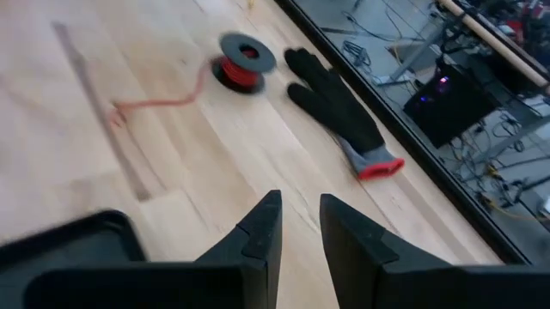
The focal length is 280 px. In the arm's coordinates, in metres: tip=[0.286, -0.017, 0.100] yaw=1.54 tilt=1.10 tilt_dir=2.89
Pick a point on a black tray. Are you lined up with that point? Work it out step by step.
Black tray: at (60, 245)
Spot straight below the gripper: (226, 281)
Gap right in the image ≈ -0.100 m
Gap up in the image ≈ 0.005 m
Image right, in the arm's axes = (cos(yaw), sin(yaw)) = (cos(1.54), sin(1.54)) = (0.031, 1.000)
Image up, in the arm's axes = (-sin(yaw), cos(yaw)) = (-1.000, 0.031)
Move = gap right * image right + gap up * image up = -0.100 * (0.031, 1.000) + 0.005 * (-1.000, 0.031) = (-0.008, -0.100) m
New position = tip + move = (0.286, -0.017) + (-0.008, -0.100) = (0.278, -0.117) m
Distance to move = sqrt((-0.008)^2 + (-0.100)^2) = 0.100 m
Lined up (within 0.02 m)? 0.100 >= 0.02, so no
